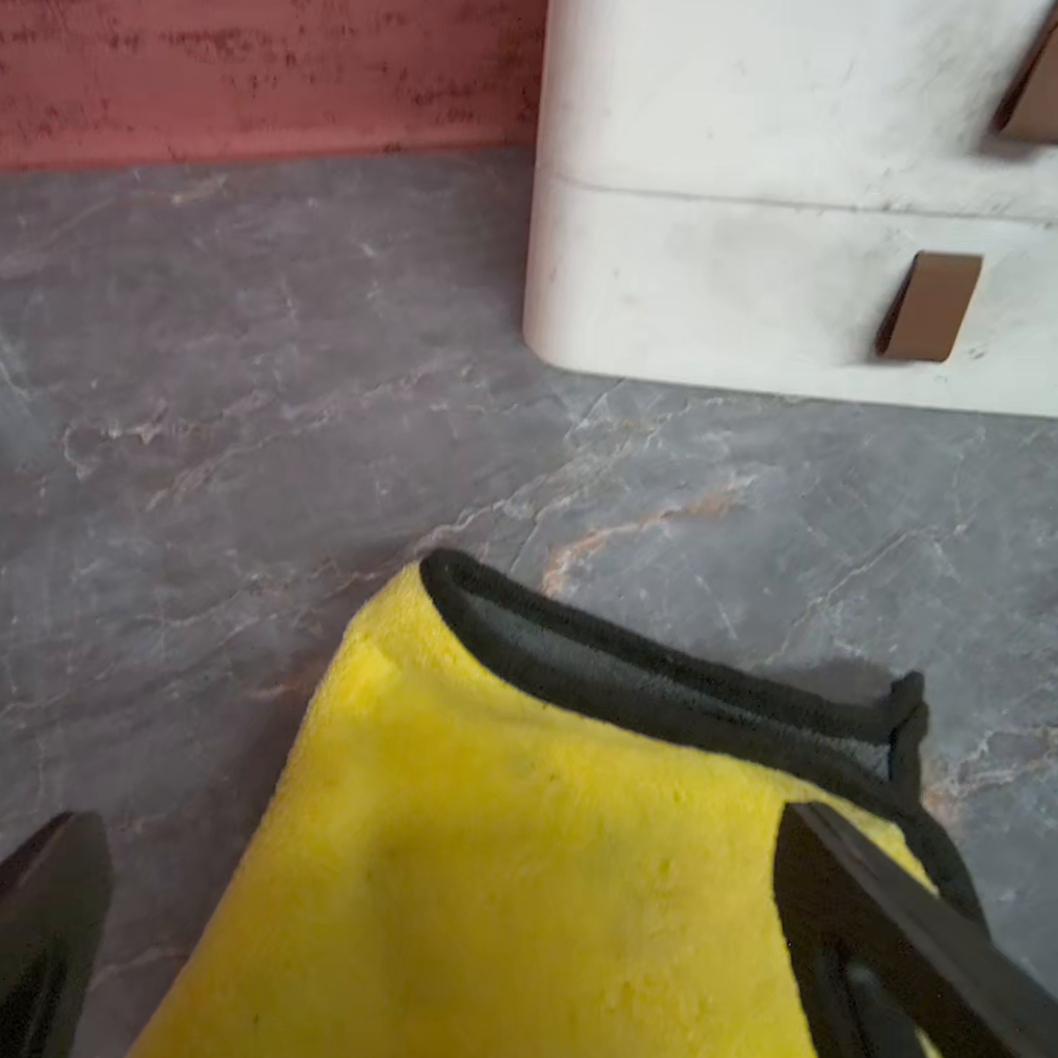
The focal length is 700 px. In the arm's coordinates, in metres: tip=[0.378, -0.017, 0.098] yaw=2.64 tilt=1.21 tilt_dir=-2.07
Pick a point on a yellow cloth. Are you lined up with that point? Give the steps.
Yellow cloth: at (477, 851)
Spot straight below the gripper: (445, 937)
Offset right in the image ≈ 0.007 m
Offset up in the image ≈ 0.015 m
Image right, in the arm's axes = (cos(yaw), sin(yaw)) = (cos(2.64), sin(2.64)) = (-0.877, 0.481)
Image up, in the arm's axes = (-sin(yaw), cos(yaw)) = (-0.481, -0.877)
Move = offset right × image right + offset up × image up = 0.007 × (-0.877, 0.481) + 0.015 × (-0.481, -0.877) = (-0.013, -0.010) m
Target = tip + move = (0.378, -0.017) + (-0.013, -0.010) = (0.365, -0.027) m
Length of the move = √((-0.013)² + (-0.010)²) = 0.016 m
Lined up (within 0.02 m)? 0.016 < 0.02, so yes
